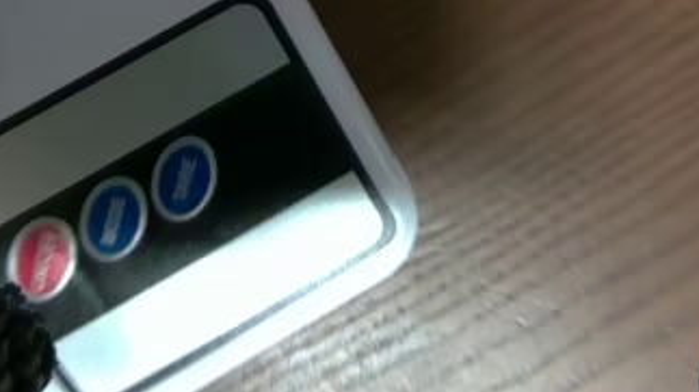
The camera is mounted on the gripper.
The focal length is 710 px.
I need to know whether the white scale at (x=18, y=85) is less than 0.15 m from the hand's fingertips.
Yes

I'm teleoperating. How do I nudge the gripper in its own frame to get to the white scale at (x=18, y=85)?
0.060 m to the left, 0.022 m up, 0.035 m forward

